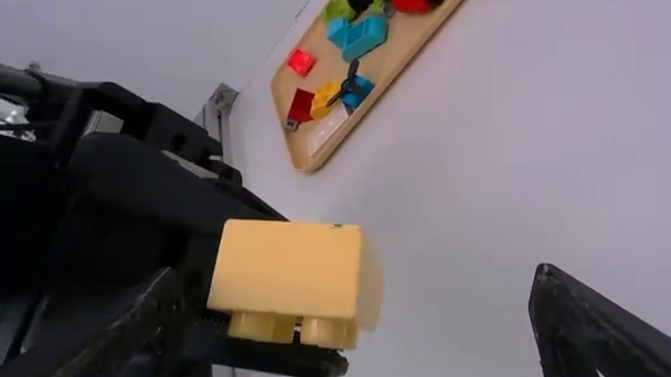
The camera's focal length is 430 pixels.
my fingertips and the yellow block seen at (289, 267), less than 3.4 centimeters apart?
yes
